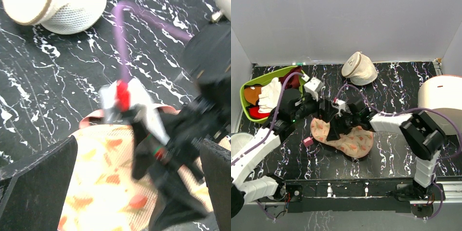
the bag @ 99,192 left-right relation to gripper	left
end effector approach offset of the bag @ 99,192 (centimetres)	3
